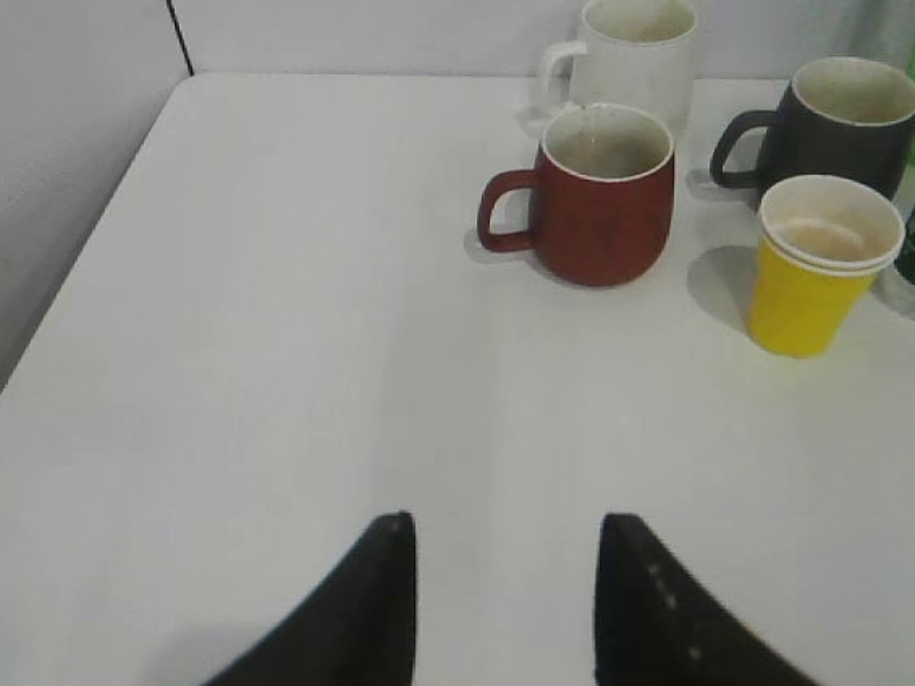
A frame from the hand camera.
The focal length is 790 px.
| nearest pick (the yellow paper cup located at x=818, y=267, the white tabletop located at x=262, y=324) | the yellow paper cup |
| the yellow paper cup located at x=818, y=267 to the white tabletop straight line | 31.1 cm |
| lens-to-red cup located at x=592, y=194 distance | 44.5 cm |
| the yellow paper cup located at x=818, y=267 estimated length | 9.6 cm |
